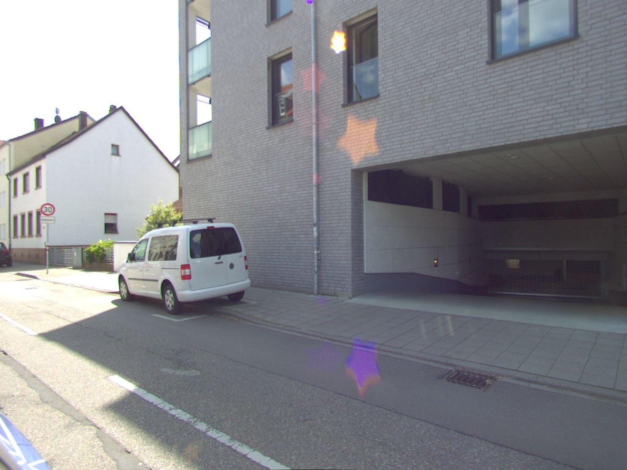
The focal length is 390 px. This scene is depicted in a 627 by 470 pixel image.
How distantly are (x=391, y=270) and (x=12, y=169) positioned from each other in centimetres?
3512

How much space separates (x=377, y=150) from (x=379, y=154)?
0.42 ft

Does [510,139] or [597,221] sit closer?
[510,139]

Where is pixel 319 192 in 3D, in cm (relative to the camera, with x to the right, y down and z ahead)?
(16, -105, 983)

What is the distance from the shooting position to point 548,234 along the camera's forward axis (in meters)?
19.6

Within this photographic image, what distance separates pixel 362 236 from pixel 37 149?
35.4m

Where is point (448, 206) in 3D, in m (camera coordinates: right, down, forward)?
(4.77, -0.99, 13.77)

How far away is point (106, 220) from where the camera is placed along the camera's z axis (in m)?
28.7

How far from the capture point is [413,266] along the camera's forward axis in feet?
37.5

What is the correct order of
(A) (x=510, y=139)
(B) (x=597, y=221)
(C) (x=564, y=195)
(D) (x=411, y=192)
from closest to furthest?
1. (A) (x=510, y=139)
2. (D) (x=411, y=192)
3. (C) (x=564, y=195)
4. (B) (x=597, y=221)

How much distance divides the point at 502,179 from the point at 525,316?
30.9 ft

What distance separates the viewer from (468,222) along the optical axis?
16.5m

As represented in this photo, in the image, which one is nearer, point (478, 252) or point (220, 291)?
point (220, 291)

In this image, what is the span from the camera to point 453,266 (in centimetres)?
1378

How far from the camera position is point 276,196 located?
10.9m

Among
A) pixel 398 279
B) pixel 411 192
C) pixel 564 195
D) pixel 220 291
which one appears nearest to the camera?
pixel 220 291

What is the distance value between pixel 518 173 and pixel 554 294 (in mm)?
12639

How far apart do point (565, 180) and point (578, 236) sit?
6.31 meters

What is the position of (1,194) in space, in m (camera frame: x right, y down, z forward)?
(-27.53, -3.53, 34.70)

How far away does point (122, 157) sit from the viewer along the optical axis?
2945cm

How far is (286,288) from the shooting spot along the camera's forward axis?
10.6 m

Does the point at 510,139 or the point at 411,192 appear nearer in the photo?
the point at 510,139

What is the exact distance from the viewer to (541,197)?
17893mm
